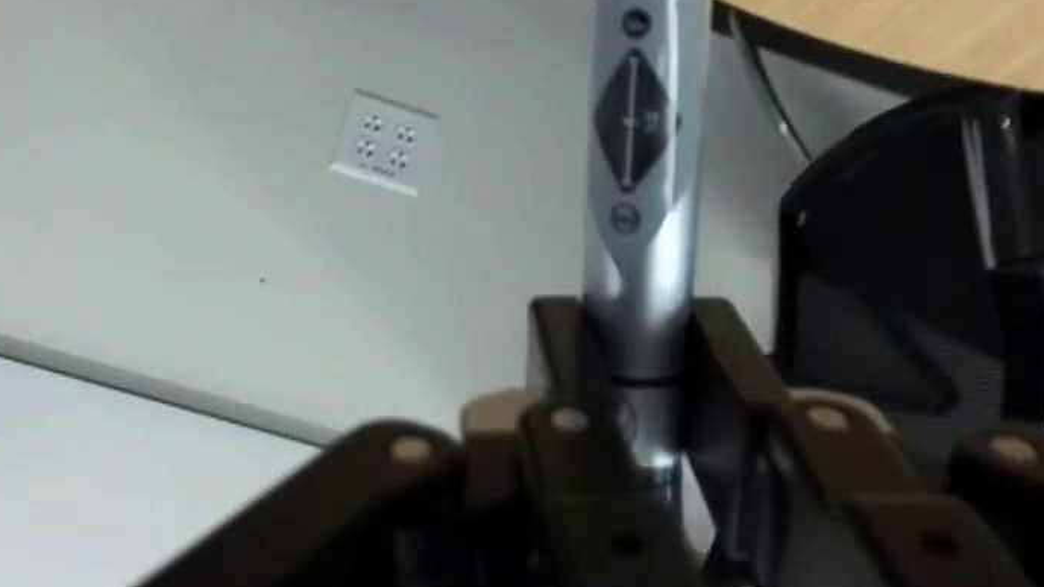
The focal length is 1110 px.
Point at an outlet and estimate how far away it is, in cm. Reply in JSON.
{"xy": [384, 144], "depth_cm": 139.2}
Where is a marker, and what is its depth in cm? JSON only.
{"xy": [654, 65], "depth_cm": 14.6}
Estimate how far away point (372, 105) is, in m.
1.400
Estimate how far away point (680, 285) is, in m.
0.155
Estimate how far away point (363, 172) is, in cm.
137.8
